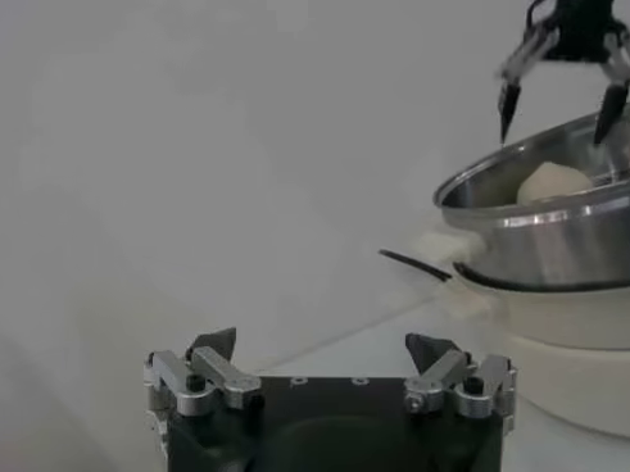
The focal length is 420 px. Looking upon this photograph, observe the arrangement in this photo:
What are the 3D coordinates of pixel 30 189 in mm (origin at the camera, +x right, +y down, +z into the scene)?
(-392, -64, 562)

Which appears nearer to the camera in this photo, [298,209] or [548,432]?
[548,432]

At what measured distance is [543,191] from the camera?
45.6cm

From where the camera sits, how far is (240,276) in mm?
655

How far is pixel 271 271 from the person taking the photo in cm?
66.4

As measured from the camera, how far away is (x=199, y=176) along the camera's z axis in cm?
61.3

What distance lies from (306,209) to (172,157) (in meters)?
0.212

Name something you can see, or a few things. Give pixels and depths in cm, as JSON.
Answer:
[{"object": "steamer", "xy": [606, 243], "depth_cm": 30.3}]

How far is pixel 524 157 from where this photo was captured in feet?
1.691

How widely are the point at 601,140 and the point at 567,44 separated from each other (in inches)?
4.33

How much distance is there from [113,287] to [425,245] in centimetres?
45.4

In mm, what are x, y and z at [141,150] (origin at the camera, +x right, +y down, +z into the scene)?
(-246, -121, 589)

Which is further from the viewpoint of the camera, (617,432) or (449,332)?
(449,332)

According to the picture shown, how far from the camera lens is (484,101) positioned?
67.3 cm

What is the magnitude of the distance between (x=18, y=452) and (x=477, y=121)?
0.873 metres

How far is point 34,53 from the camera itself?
0.538 metres

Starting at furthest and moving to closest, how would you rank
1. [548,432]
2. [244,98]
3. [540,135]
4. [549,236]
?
[244,98] → [540,135] → [548,432] → [549,236]

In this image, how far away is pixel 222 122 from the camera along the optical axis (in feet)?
1.990
